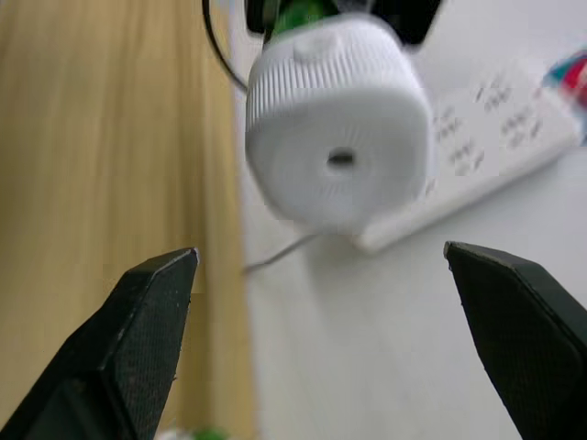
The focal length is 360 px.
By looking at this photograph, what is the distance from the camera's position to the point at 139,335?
65 millimetres

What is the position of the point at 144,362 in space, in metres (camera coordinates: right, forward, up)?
(-0.029, 0.067, -0.026)

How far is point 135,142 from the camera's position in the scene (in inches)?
16.73

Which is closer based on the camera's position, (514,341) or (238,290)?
(514,341)

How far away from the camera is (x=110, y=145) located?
1.310ft

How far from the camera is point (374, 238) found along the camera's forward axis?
35.7 centimetres

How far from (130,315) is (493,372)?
78 mm

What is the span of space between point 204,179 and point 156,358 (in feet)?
1.432

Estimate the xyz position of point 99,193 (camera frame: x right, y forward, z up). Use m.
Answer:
(-0.208, 0.369, 0.031)

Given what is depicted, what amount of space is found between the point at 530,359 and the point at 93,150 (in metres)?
0.426

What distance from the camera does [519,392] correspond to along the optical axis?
7.1cm

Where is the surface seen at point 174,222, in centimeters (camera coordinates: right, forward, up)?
(-14.8, 42.5, 0.1)

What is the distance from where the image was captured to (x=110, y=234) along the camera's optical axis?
1.183 ft

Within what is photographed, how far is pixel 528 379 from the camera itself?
68 millimetres

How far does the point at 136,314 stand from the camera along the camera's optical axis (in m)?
0.064

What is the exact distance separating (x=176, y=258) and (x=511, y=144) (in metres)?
0.302

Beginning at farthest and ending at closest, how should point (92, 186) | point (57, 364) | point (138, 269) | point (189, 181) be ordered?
point (189, 181)
point (92, 186)
point (138, 269)
point (57, 364)

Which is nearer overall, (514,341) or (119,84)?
(514,341)

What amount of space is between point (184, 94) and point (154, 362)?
519mm

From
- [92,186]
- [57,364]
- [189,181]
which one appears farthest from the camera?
[189,181]

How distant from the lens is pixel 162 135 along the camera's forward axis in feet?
1.512

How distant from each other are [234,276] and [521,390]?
41.5 centimetres

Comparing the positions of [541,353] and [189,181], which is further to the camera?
[189,181]
